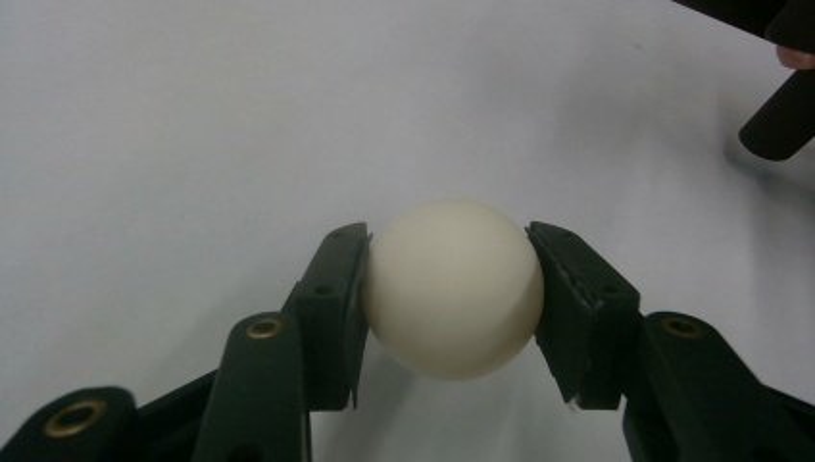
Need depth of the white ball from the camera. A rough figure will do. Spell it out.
Seven centimetres
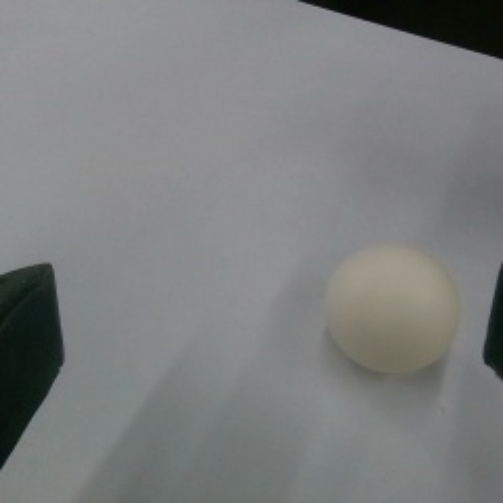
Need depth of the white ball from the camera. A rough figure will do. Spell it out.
Thirteen centimetres
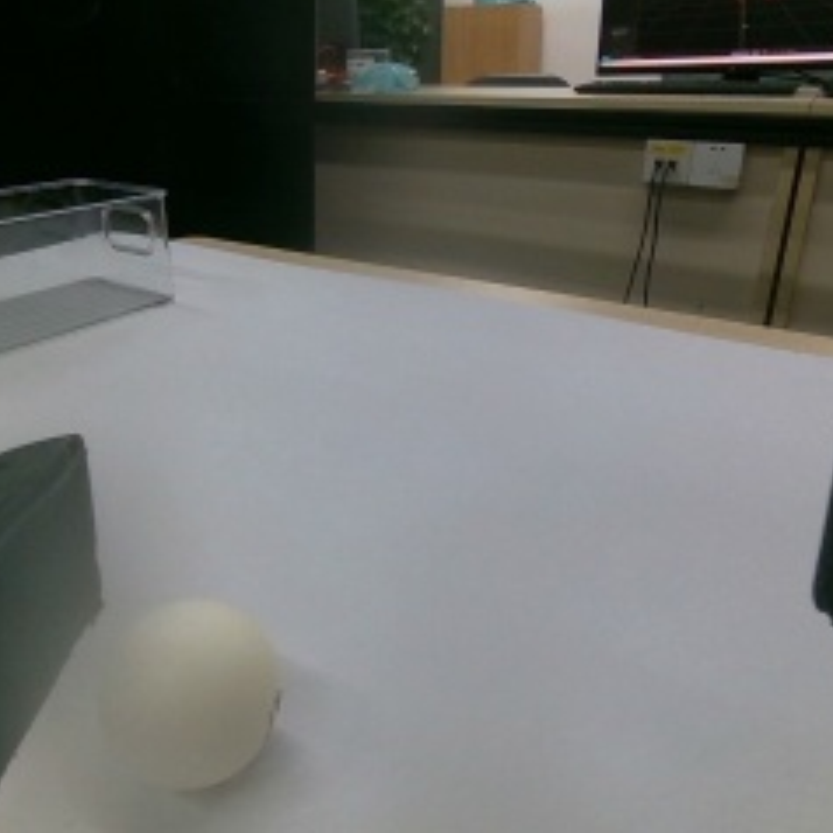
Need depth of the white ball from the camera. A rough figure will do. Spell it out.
Sixteen centimetres
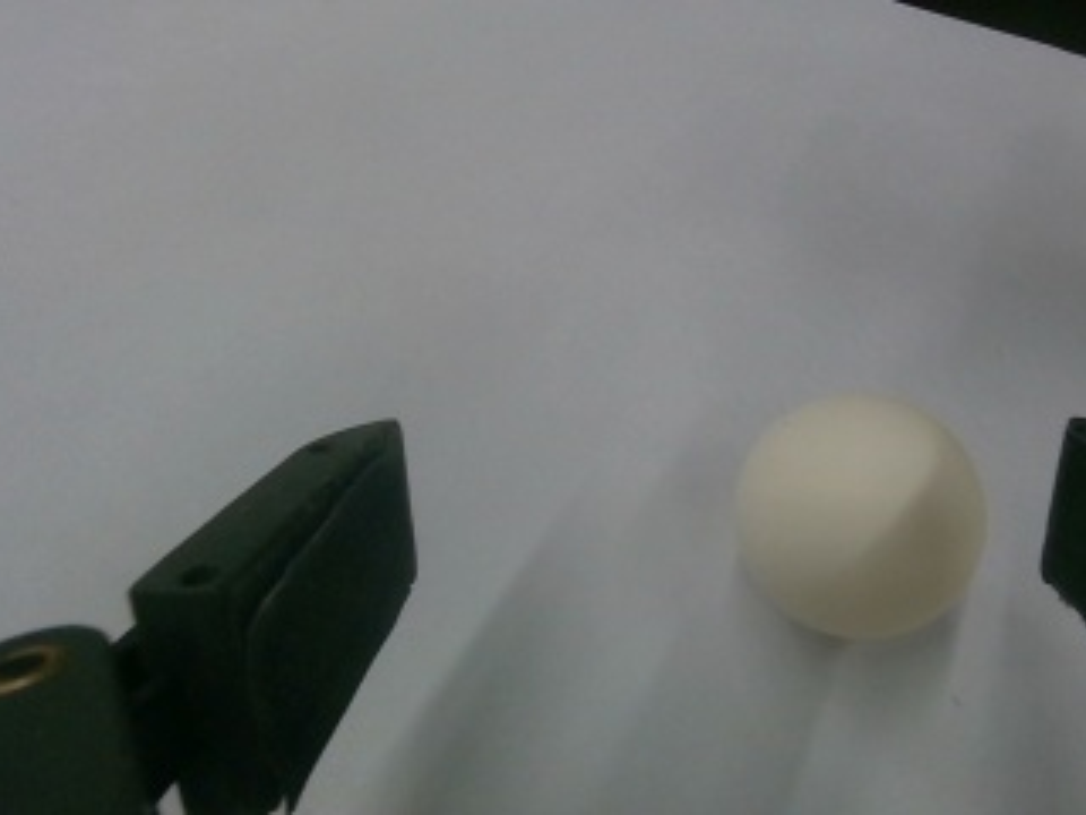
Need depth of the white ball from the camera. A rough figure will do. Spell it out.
Eleven centimetres
